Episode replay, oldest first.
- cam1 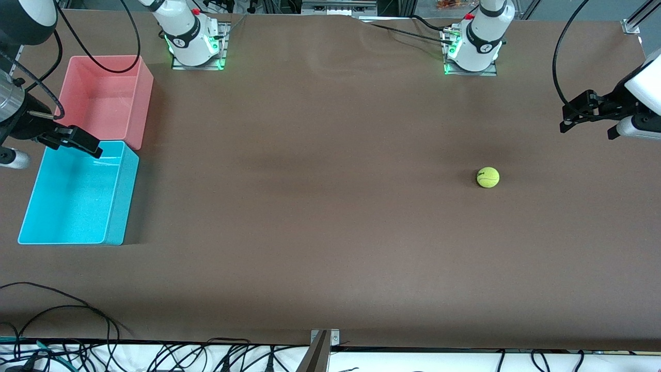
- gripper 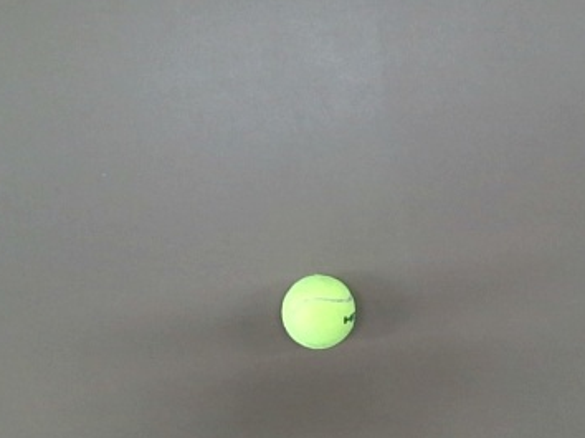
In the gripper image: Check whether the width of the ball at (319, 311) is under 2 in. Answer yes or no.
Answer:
no
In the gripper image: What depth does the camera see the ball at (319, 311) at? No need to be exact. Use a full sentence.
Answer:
Measured from the camera, the ball at (319, 311) is 22 in away.
